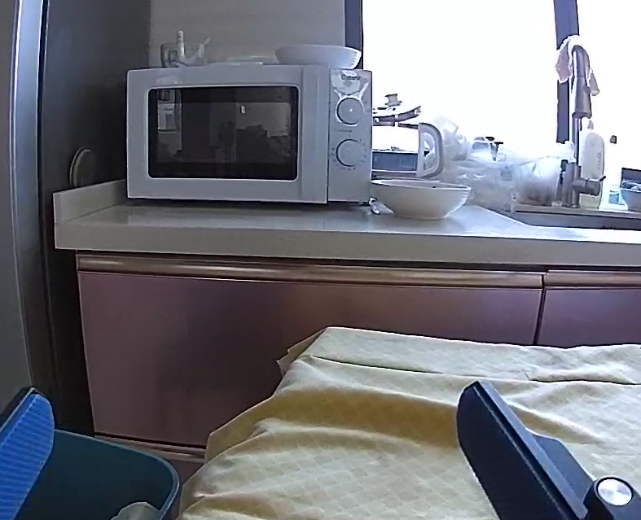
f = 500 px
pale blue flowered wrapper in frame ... No.
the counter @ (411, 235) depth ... 70.3 centimetres.
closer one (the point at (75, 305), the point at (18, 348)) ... The point at (18, 348).
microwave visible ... Yes.
